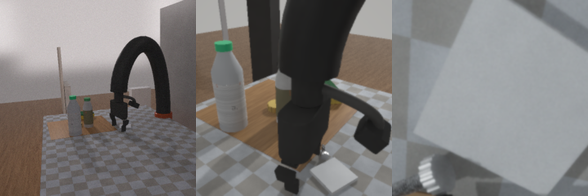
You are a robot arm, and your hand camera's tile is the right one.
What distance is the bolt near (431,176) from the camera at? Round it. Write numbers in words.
Ten centimetres.
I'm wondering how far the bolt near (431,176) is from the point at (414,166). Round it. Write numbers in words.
Two centimetres.
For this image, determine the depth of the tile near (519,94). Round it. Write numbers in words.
Nine centimetres.
